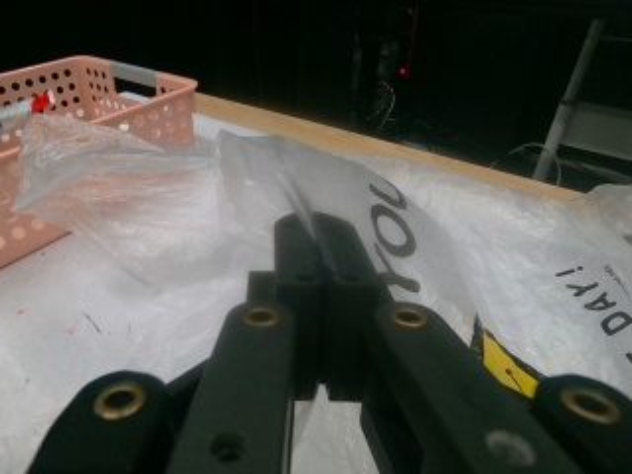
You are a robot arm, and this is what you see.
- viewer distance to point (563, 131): 145 centimetres.
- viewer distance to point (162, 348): 24 centimetres.
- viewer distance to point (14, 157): 27 centimetres.
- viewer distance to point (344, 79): 160 centimetres.
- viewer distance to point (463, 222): 32 centimetres.
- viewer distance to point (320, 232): 10 centimetres.
